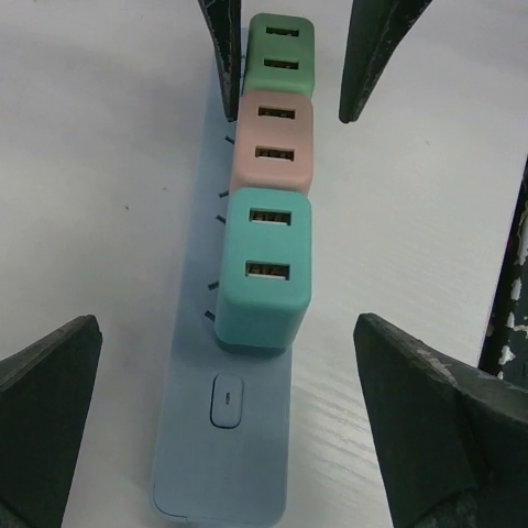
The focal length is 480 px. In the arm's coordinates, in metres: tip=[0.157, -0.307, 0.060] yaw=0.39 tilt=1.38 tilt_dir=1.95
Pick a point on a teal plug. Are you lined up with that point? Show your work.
Teal plug: at (263, 297)
Spot straight below the gripper: (227, 325)
Error right in the picture ≈ 0.009 m
Error up in the picture ≈ -0.001 m
Picture right, in the arm's axes = (cos(yaw), sin(yaw)) = (cos(0.39), sin(0.39)) = (0.925, 0.380)
Picture up, in the arm's axes = (-sin(yaw), cos(yaw)) = (-0.380, 0.925)
Move = error right * picture right + error up * picture up = 0.009 * (0.925, 0.380) + (-0.001) * (-0.380, 0.925) = (0.009, 0.002) m
New position = tip + move = (0.157, -0.307) + (0.009, 0.002) = (0.166, -0.305) m
Length of the move = sqrt(0.009^2 + 0.002^2) = 0.009 m
Lined up (within 0.02 m)? 0.009 < 0.02, so yes
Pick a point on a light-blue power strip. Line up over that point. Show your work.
Light-blue power strip: at (221, 464)
Spot straight below the gripper: (227, 325)
Error right in the picture ≈ -0.002 m
Error up in the picture ≈ -0.039 m
Picture right, in the arm's axes = (cos(yaw), sin(yaw)) = (cos(0.39), sin(0.39)) = (0.925, 0.380)
Picture up, in the arm's axes = (-sin(yaw), cos(yaw)) = (-0.380, 0.925)
Move = error right * picture right + error up * picture up = -0.002 * (0.925, 0.380) + (-0.039) * (-0.380, 0.925) = (0.013, -0.037) m
New position = tip + move = (0.157, -0.307) + (0.013, -0.037) = (0.170, -0.344) m
Length of the move = sqrt(0.013^2 + (-0.037)^2) = 0.039 m
Already lined up (within 0.02 m)? 0.039 >= 0.02, so no
